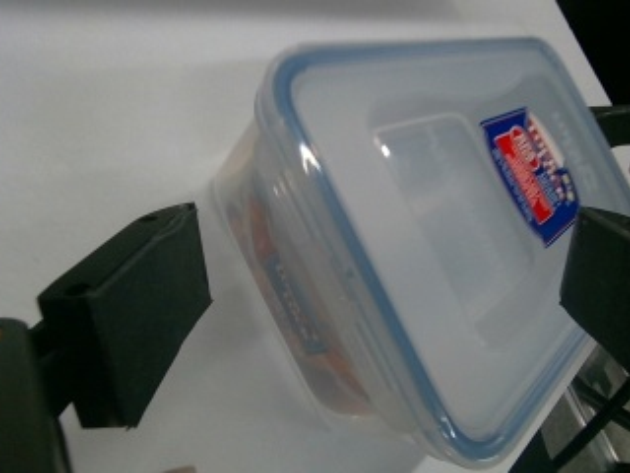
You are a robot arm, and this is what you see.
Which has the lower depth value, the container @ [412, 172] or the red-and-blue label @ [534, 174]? The container, by the look of it.
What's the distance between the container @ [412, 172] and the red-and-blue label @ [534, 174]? My estimate is 6.6 centimeters.
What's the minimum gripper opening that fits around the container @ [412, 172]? About 12.1 centimeters.
